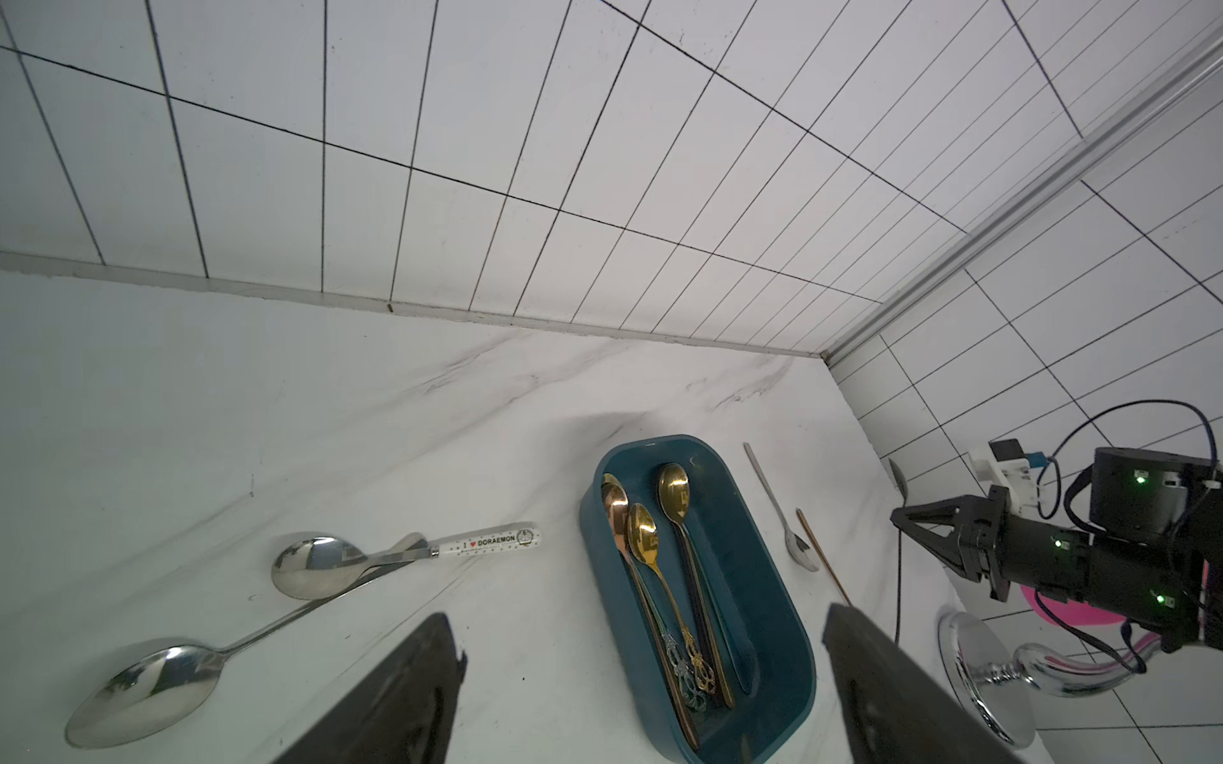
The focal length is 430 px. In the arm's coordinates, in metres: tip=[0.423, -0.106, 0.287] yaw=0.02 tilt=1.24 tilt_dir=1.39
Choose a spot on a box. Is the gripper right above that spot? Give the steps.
Box: at (589, 530)
Where the gripper would land: (418, 729)
Gap right in the image ≈ 0.098 m
Gap up in the image ≈ 0.132 m
Image right, in the arm's axes = (cos(yaw), sin(yaw)) = (cos(0.02), sin(0.02)) = (1.000, 0.020)
Image up, in the arm's axes = (-sin(yaw), cos(yaw)) = (-0.020, 1.000)
Move = gap right * image right + gap up * image up = 0.098 * (1.000, 0.020) + 0.132 * (-0.020, 1.000) = (0.095, 0.134) m
Goal = tip + move = (0.423, -0.106) + (0.095, 0.134) = (0.518, 0.028) m
Distance to move = sqrt(0.095^2 + 0.134^2) = 0.164 m
Lined up (within 0.02 m)? 0.164 >= 0.02, so no
